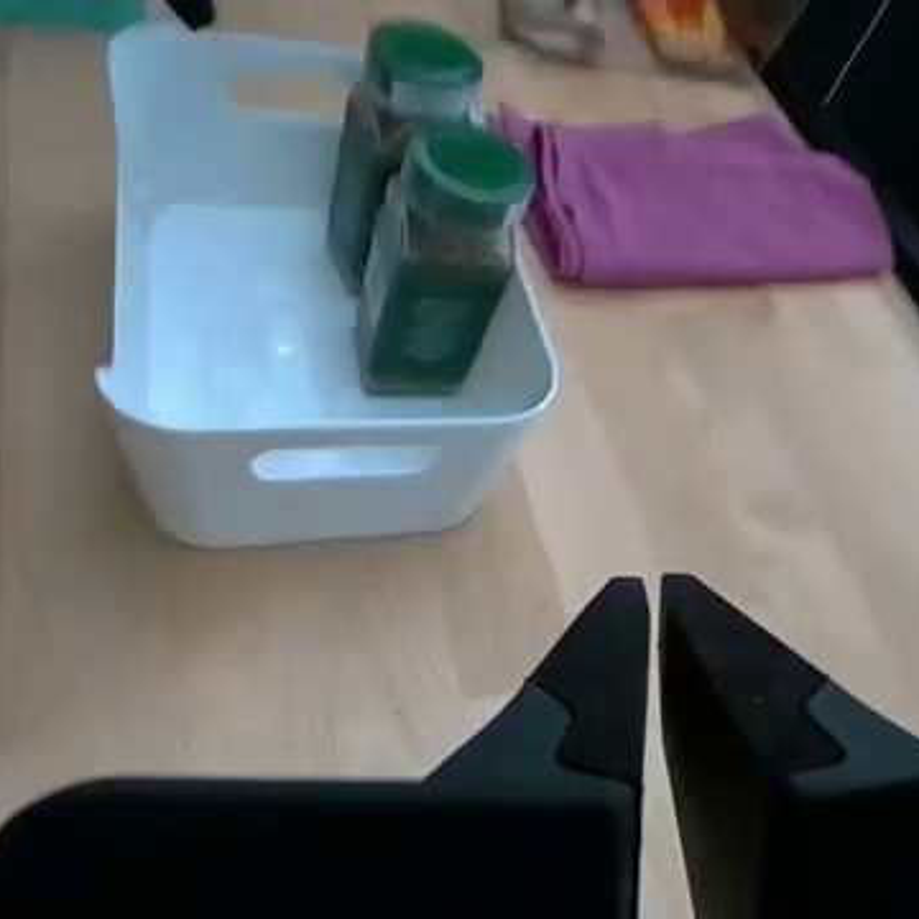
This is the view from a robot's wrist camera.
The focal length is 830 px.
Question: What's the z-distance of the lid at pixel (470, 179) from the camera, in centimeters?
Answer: Estimated at 27.5 centimeters.

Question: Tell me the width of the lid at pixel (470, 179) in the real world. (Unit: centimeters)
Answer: Approximately 4.2 centimeters.

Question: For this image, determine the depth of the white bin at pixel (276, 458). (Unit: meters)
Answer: About 0.251 meters from the camera.

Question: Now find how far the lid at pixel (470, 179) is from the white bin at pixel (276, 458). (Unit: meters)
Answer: I'd say 0.111 meters.

